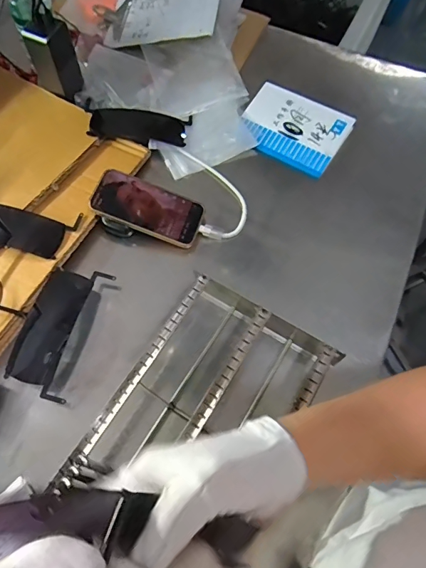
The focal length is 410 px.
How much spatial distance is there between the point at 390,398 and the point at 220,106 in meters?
0.570

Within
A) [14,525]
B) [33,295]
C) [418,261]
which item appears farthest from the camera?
[418,261]

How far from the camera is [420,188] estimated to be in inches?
26.91

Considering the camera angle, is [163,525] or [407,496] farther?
[407,496]

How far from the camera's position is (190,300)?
0.507m

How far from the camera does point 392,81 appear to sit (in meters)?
0.747

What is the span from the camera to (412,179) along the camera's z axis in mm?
695

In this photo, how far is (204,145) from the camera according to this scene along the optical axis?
0.683m

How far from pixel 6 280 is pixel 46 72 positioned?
350 millimetres

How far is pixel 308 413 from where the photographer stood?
281 millimetres

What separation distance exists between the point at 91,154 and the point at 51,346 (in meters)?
0.304

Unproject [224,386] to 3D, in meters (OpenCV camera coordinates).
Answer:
(0.012, 0.115, 0.461)

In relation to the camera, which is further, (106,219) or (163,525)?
(106,219)

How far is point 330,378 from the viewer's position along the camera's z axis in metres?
0.508

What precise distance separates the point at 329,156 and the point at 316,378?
0.374 metres

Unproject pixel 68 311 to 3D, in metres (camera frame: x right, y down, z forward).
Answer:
(-0.218, 0.041, 0.623)

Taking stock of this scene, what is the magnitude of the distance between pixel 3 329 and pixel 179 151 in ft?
1.238

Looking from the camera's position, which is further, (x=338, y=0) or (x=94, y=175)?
(x=338, y=0)

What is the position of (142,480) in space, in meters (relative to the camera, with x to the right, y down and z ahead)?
(-0.039, 0.109, 0.229)

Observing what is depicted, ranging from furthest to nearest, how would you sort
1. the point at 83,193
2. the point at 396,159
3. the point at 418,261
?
the point at 418,261
the point at 396,159
the point at 83,193

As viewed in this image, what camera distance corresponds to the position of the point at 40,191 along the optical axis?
2.001 feet

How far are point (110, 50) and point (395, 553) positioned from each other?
800 millimetres

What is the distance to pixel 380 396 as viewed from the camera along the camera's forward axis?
0.947 ft
